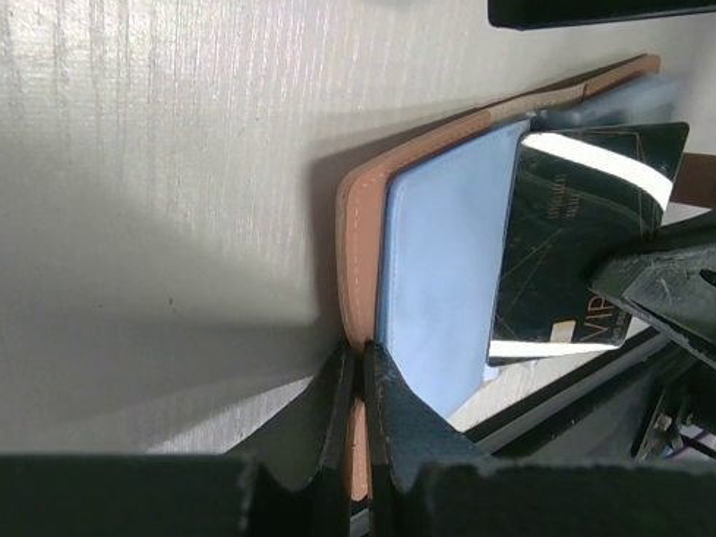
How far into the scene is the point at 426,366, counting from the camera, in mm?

The depth is 162 millimeters.

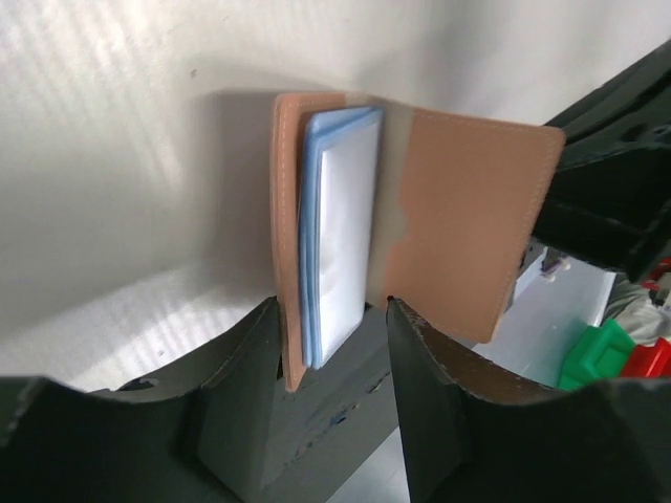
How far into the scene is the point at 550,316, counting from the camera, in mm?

The depth is 523 millimeters.

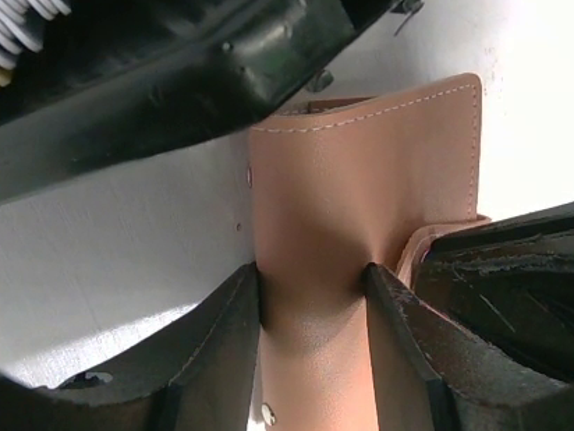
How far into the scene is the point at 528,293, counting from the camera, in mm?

The depth is 122 millimeters.

